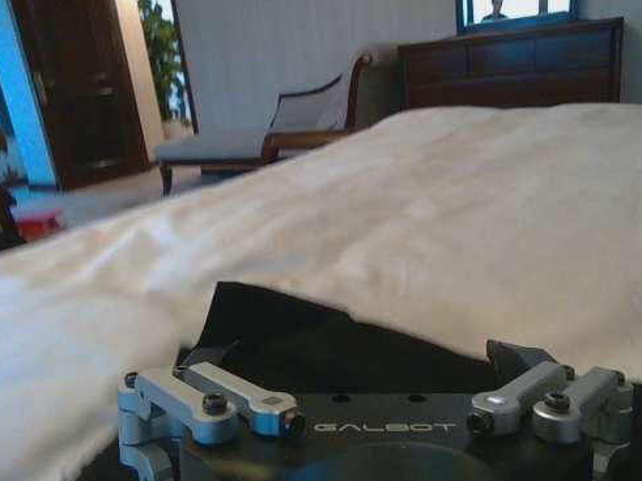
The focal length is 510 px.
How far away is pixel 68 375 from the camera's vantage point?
292 millimetres

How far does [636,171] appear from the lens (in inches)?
21.88

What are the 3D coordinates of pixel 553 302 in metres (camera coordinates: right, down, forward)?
(0.149, 0.040, 0.321)

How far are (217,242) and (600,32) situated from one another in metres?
2.591

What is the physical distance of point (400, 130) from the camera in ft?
3.642

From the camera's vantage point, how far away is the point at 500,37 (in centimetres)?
261.4

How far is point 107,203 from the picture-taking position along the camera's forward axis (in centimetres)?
379.3

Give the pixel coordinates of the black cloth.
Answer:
(321, 333)

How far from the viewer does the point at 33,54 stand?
13.400 ft

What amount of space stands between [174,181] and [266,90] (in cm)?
106.9

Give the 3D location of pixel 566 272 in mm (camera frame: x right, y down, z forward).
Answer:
(173, 23, 352)

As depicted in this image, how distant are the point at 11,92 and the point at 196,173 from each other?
5.269ft

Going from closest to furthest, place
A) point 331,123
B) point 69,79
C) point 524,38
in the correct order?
1. point 524,38
2. point 331,123
3. point 69,79

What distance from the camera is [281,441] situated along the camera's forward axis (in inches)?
4.73

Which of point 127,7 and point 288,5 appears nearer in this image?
point 288,5

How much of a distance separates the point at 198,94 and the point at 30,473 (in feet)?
14.480

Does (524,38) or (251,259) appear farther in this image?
(524,38)

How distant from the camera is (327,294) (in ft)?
1.210
